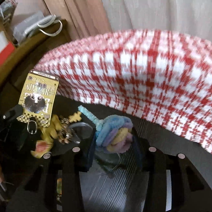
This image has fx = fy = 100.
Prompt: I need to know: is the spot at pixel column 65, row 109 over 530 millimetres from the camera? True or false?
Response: False

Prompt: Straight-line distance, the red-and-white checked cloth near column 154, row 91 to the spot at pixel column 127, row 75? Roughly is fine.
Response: 47 millimetres

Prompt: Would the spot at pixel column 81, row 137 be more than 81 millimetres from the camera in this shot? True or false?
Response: True

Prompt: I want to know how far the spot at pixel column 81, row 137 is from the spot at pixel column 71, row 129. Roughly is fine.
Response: 31 millimetres

